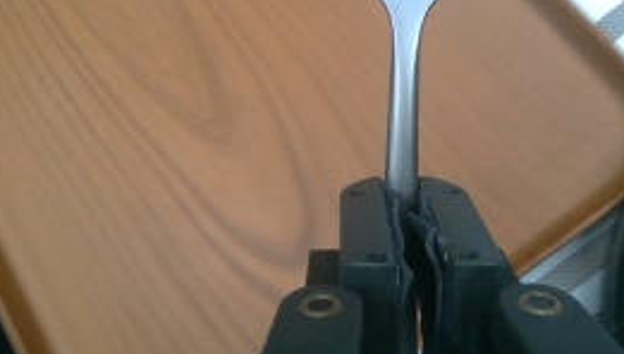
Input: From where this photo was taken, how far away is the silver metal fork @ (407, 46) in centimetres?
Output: 8.8 centimetres
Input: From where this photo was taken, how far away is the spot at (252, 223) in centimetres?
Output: 22.6 centimetres
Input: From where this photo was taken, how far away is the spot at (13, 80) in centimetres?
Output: 27.0 centimetres
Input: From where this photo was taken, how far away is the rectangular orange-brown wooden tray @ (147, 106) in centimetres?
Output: 25.0 centimetres
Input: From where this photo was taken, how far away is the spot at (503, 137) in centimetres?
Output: 20.8 centimetres
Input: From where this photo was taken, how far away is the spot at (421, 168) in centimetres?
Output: 21.3 centimetres
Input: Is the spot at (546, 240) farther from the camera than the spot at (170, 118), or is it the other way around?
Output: the spot at (170, 118)
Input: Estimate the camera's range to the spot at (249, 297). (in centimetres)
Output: 21.8 centimetres
